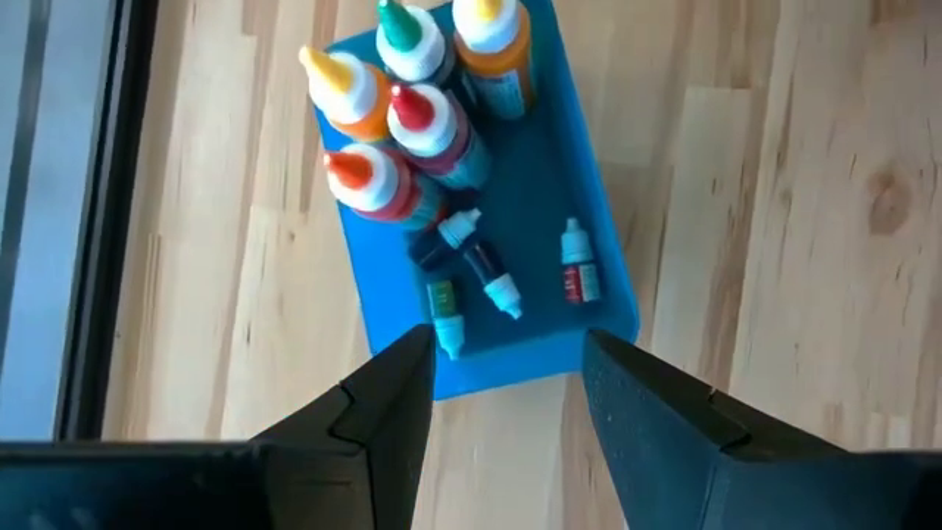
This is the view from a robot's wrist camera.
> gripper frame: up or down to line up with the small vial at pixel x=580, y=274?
down
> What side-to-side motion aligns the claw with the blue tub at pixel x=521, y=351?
right: 0.7 inches
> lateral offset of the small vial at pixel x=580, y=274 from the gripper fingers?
right: 1.9 inches
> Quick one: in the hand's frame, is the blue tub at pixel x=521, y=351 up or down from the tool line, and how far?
down: 3.2 inches
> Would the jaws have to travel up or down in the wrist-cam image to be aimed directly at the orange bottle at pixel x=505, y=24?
up
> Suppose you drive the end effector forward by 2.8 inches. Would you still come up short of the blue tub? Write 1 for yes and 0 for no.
1
